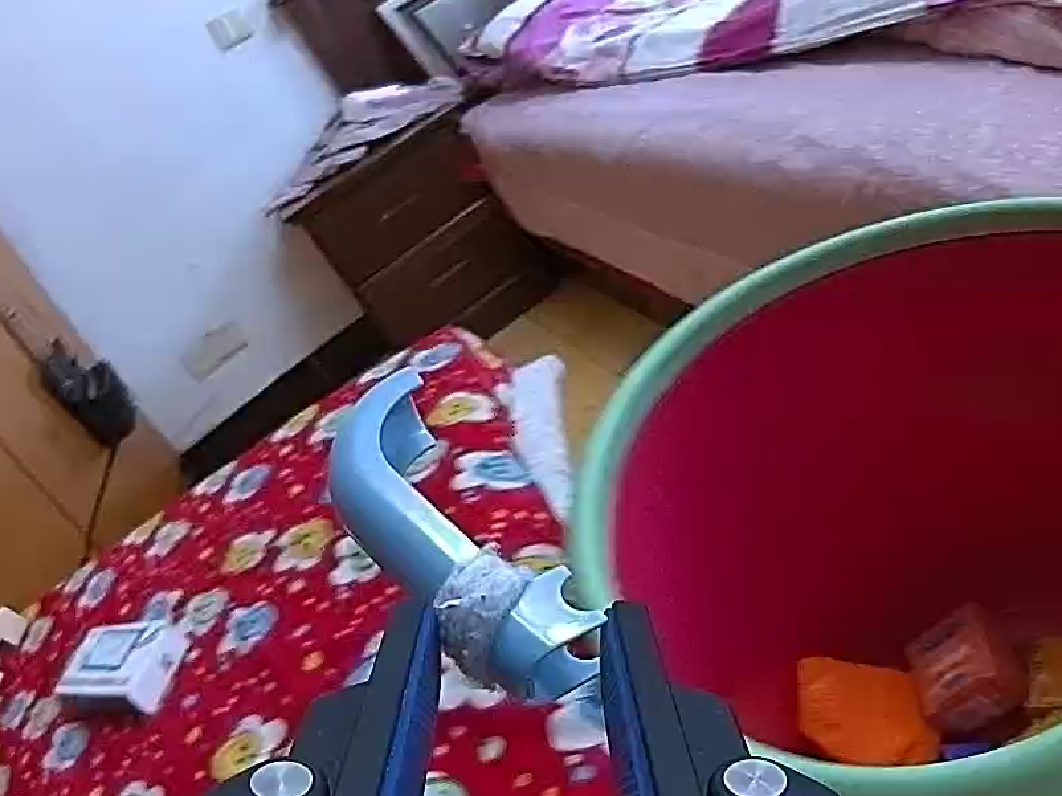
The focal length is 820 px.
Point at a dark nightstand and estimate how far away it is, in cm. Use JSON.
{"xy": [415, 233], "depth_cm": 179.2}
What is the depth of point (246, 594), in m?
0.403
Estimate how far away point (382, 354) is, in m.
2.169
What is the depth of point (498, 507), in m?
0.338
